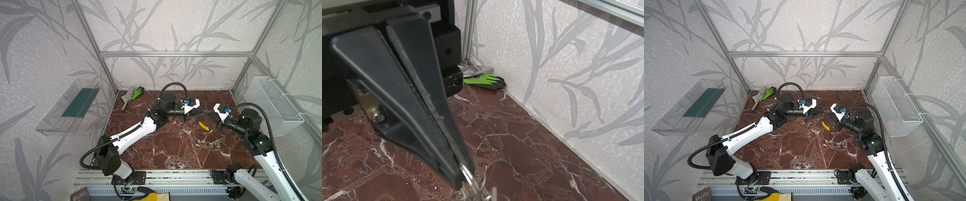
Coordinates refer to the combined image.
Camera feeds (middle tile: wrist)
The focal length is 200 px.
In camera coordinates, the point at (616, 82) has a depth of 0.532 meters.
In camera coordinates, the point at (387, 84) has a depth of 0.091 meters.
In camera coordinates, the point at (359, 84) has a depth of 0.104 meters.
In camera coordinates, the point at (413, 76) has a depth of 0.098 meters.
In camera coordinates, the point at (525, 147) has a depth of 0.613 meters.
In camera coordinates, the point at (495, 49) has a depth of 0.874 meters.
